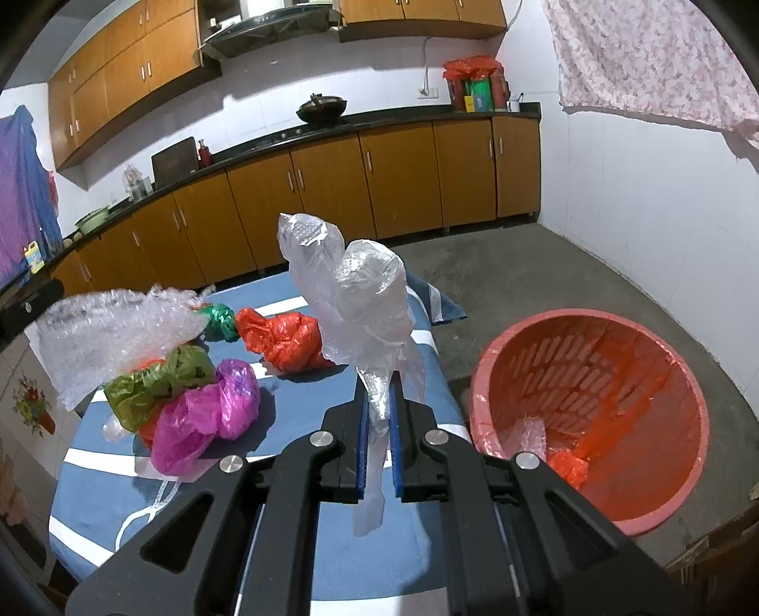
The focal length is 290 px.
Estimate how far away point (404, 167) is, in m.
1.490
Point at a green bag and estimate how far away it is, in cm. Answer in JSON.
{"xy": [220, 320], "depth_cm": 36.0}
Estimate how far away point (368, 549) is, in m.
0.146
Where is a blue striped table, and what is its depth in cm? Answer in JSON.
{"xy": [340, 553], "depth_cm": 14.6}
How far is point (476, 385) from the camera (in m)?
0.248
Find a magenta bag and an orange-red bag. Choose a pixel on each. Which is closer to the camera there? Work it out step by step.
Magenta bag: pixel (204, 417), depth: about 21.0 cm
Orange-red bag: pixel (284, 339), depth: about 28.9 cm
Comparison: 21.0 < 28.9
Closer: magenta bag
